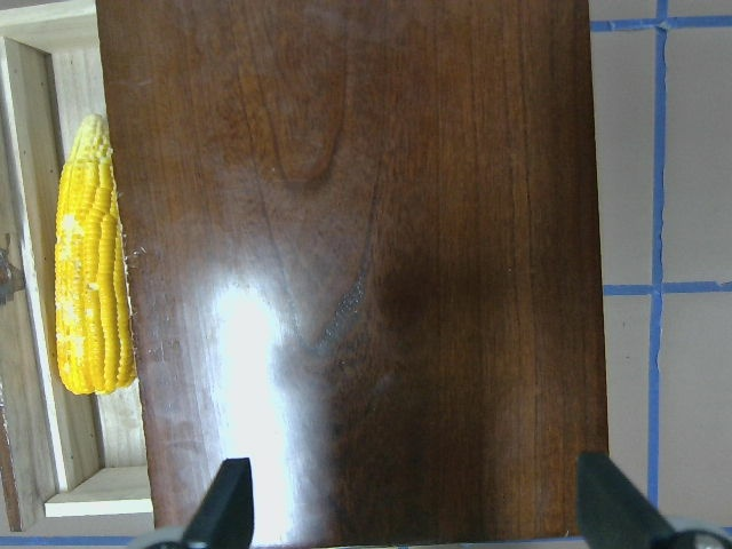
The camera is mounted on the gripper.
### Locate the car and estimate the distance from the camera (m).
Not in the image

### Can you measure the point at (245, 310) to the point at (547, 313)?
0.164 metres

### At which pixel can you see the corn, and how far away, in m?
(93, 276), 0.347 metres

